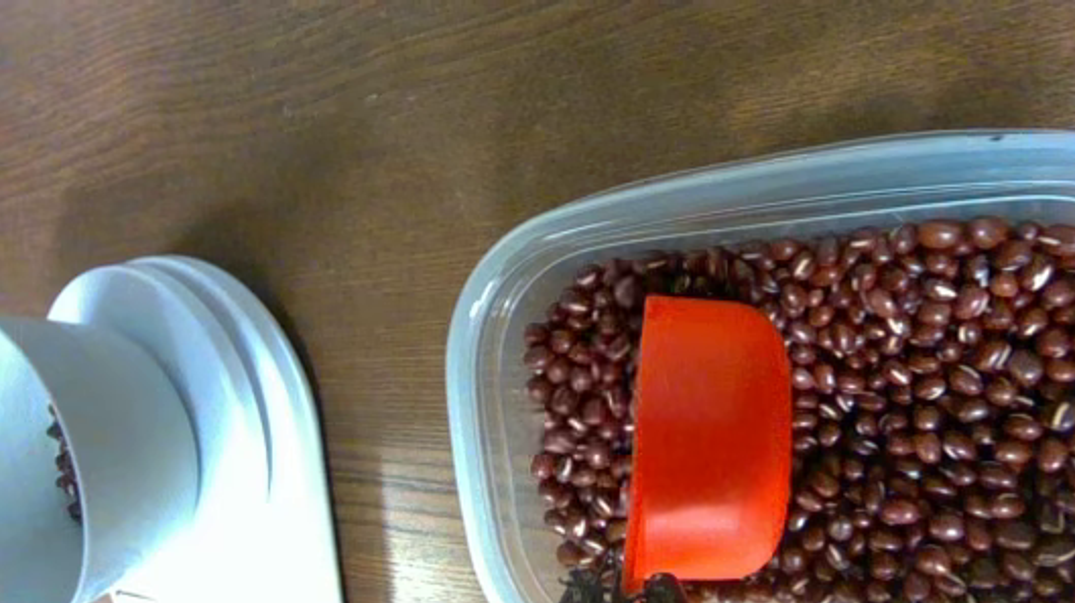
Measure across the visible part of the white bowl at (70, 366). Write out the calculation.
True span: about 9.8 cm
Opposite edges: (95, 329), (95, 599)
Span in pixels = 599 - 329 = 270 px
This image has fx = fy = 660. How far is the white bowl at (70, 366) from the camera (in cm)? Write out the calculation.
Depth = focal length * true span / span in pixels = 660 * 9.8 / 270 = 24.0 cm
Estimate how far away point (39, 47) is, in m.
0.328
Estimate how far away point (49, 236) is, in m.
0.350
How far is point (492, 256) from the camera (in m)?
0.148
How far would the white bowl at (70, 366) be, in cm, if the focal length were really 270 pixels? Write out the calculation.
Depth = focal length * true span / span in pixels = 270 * 9.8 / 270 = 9.8 cm
